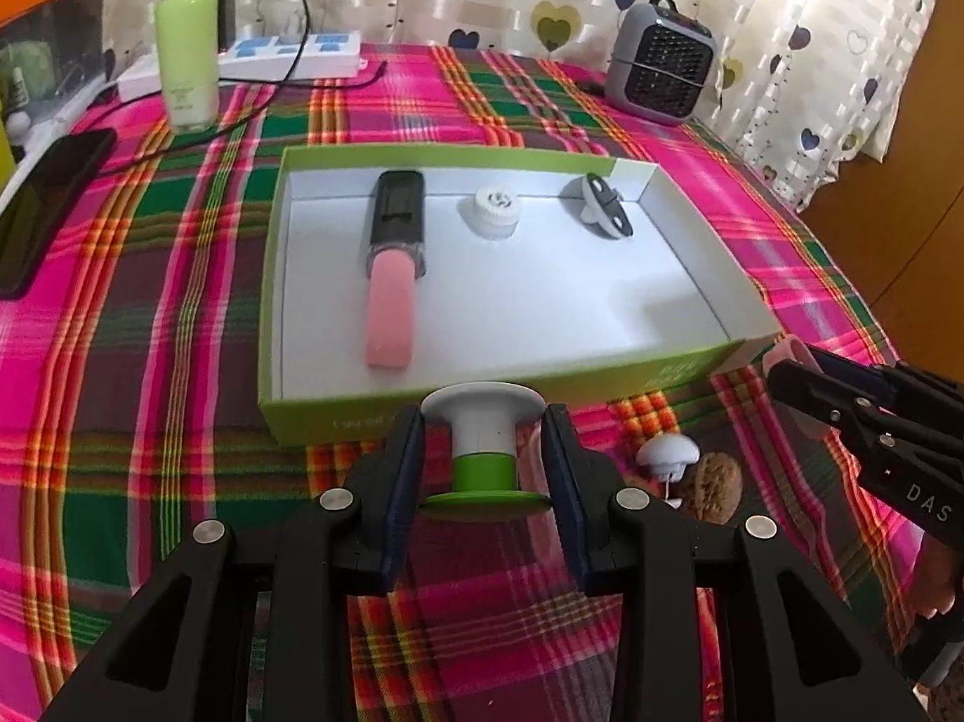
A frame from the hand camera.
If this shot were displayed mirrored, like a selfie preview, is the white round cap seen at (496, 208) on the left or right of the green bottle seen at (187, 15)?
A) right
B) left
B
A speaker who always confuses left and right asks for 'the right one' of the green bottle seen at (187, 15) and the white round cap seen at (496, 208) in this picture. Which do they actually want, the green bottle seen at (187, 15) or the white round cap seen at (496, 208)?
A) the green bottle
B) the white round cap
A
